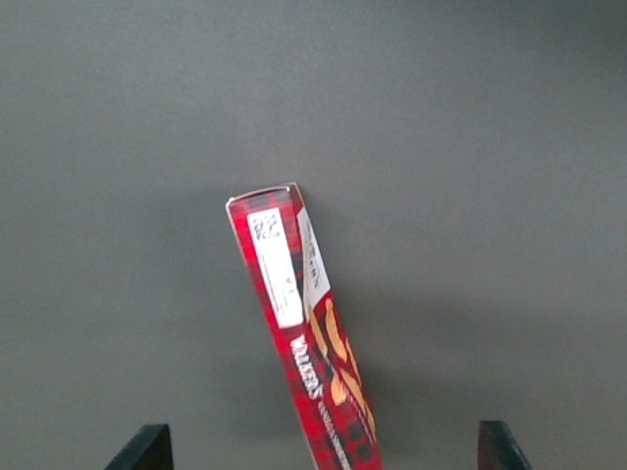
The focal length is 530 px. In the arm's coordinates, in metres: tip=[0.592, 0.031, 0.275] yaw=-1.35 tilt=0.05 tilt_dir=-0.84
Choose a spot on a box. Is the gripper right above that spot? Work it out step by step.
Box: pixel (270, 220)
Where the gripper would land: (328, 276)
Error right in the image ≈ -0.034 m
Error up in the image ≈ 0.053 m
Image right, in the arm's axes = (cos(yaw), sin(yaw)) = (cos(-1.35), sin(-1.35)) = (0.219, -0.976)
Image up, in the arm's axes = (-sin(yaw), cos(yaw)) = (0.976, 0.219)
Move = error right * image right + error up * image up = -0.034 * (0.219, -0.976) + 0.053 * (0.976, 0.219) = (0.044, 0.045) m
Goal = tip + move = (0.592, 0.031) + (0.044, 0.045) = (0.636, 0.076) m
Distance to move = sqrt(0.044^2 + 0.045^2) = 0.063 m
Lined up (within 0.02 m)? 0.063 >= 0.02, so no
